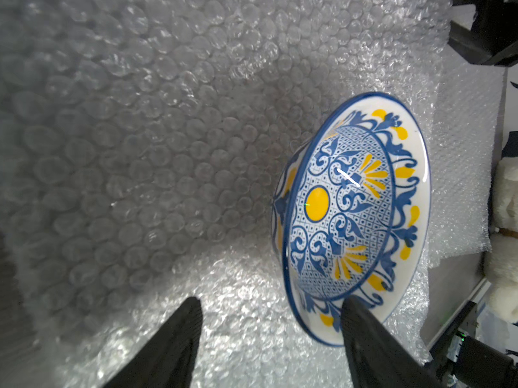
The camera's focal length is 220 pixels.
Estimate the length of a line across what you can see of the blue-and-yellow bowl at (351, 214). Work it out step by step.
Physical size ≈ 11.5 cm
Edge pixels: (331, 345), (368, 93)
Size in the image = sqrt((368 - 331)^2 + (345 - 93)^2) = 255 px
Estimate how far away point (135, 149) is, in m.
0.096
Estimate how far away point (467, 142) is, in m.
0.319
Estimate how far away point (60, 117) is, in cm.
8.2
